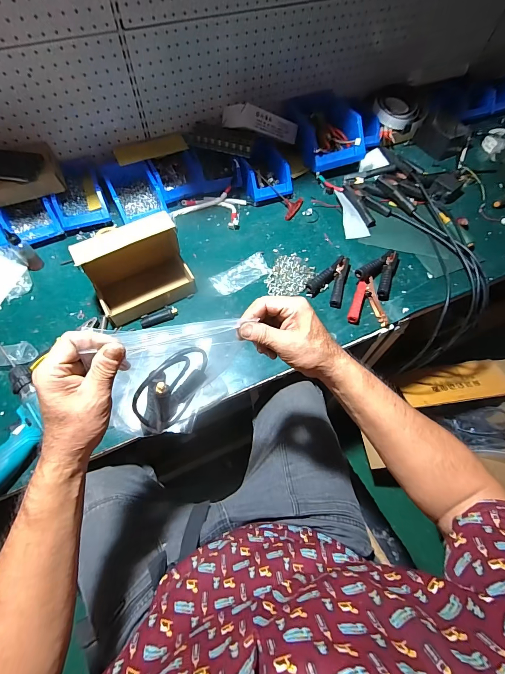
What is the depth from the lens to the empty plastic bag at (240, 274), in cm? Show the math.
Edges: (215, 290), (266, 262)
Actual span across the line of sight ≈ 14.0 cm
Apparent span = √((266 - 215)² + (290 - 262)²) = 58 px
Focal length ≈ 320 px
Distance = focal length × actual span / apparent span = 320 × 14.0 / 58 = 77.2 cm
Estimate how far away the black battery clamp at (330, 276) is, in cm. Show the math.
Edges: (343, 256), (331, 307)
Actual span across the line of sight ≈ 12.4 cm
Apparent span = √((343 - 331)² + (307 - 256)²) = 52 px
Distance = focal length × actual span / apparent span = 320 × 12.4 / 52 = 76.3 cm
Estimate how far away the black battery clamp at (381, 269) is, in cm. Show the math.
Edges: (357, 278), (398, 254)
Actual span across the line of sight ≈ 11.4 cm
Apparent span = √((398 - 357)² + (278 - 254)²) = 48 px
Distance = focal length × actual span / apparent span = 320 × 11.4 / 48 = 76.0 cm
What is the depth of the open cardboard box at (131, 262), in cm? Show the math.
Edges: (74, 264), (173, 221)
Actual span across the line of sight ≈ 23.0 cm
Apparent span = √((173 - 74)² + (264 - 221)²) = 108 px
Distance = focal length × actual span / apparent span = 320 × 23.0 / 108 = 68.1 cm
